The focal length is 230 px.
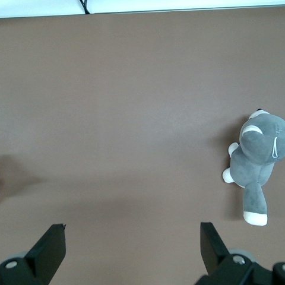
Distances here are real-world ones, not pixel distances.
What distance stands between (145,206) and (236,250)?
281mm

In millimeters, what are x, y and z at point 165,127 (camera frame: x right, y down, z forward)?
(64, -42, 639)

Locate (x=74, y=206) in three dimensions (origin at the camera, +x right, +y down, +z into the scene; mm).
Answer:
(-191, 179, 644)

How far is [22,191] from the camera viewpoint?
25.53 inches

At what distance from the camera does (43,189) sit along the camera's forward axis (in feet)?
2.123

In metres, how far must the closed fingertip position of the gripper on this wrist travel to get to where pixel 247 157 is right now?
0.454

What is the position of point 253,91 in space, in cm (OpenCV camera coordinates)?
(31.1, -14.2, 63.2)

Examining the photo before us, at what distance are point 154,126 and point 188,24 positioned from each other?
0.301 meters

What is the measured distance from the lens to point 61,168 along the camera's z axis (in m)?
0.646

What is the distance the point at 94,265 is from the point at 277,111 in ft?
2.195

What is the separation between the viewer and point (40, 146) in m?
0.648

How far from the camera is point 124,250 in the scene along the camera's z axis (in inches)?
25.19

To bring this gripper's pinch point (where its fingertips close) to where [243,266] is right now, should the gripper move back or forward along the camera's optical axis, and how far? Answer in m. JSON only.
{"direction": "back", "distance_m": 0.066}

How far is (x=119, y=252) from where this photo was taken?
640mm

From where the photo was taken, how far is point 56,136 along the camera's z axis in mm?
647

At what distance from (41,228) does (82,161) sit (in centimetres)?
22.3

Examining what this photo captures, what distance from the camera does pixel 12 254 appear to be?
2.125ft

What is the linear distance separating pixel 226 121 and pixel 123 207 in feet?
1.229

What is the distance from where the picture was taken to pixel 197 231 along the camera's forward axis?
2.080 feet

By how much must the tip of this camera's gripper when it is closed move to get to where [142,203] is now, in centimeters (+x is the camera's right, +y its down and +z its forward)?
(0.6, 11.1, 47.6)

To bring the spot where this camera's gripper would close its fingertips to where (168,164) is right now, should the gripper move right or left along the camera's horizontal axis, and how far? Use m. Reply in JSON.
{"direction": "right", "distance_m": 0.080}

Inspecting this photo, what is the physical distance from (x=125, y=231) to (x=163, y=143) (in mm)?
268
